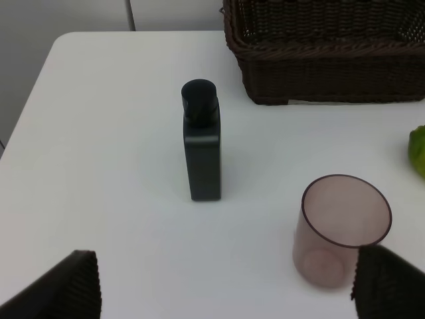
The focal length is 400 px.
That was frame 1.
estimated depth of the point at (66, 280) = 100 millimeters.
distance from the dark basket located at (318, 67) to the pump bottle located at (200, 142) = 197 millimeters.
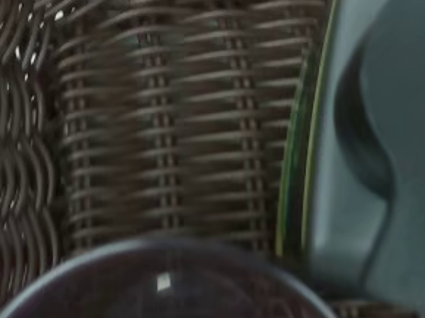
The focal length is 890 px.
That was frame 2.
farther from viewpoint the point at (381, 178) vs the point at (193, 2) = The point at (193, 2).
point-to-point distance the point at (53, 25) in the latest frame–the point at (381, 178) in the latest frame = 154 millimeters.
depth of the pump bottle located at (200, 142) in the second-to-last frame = 352 millimeters.
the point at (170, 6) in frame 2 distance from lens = 254 millimeters.
